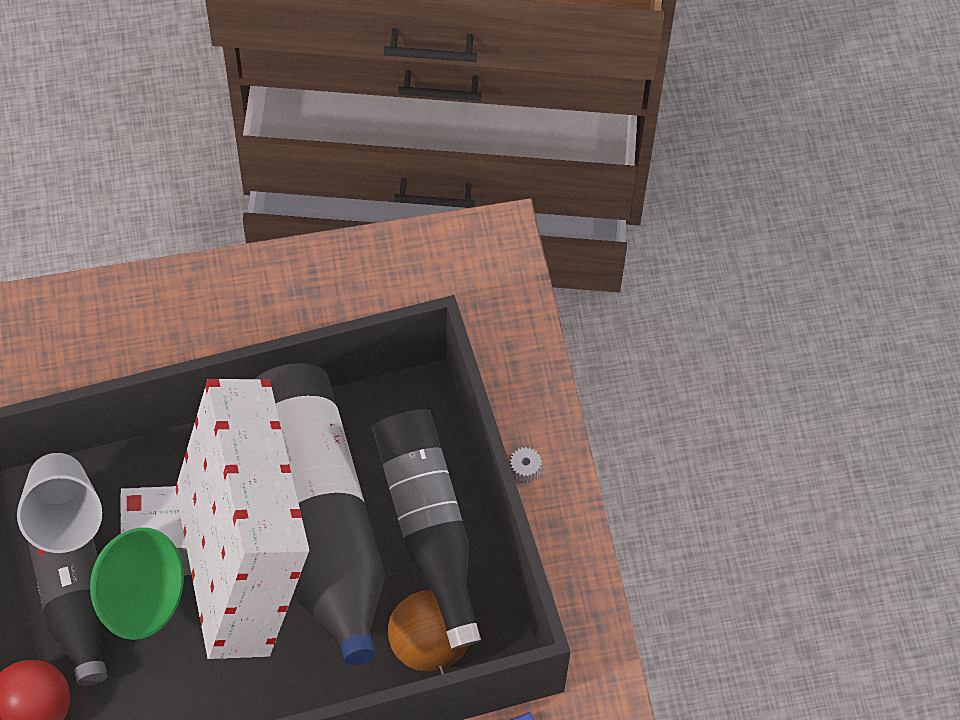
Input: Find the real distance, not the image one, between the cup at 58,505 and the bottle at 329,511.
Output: 0.29 metres.
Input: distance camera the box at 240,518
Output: 2.09 metres.
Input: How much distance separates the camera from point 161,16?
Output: 3.49 metres.
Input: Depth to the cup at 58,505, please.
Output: 2.30 metres.
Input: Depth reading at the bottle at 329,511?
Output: 2.20 metres.
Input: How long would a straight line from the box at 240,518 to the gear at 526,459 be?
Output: 0.41 metres.
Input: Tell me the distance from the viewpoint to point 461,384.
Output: 2.40 metres.
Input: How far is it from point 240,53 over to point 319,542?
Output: 1.02 metres.
